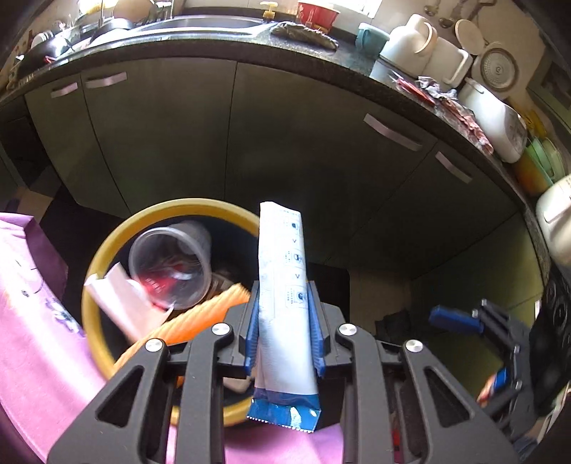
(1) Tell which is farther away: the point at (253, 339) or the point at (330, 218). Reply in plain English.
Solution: Of the point at (253, 339) and the point at (330, 218), the camera is farther from the point at (330, 218).
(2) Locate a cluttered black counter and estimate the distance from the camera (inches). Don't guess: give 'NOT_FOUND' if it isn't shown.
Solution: (357, 64), 12 inches
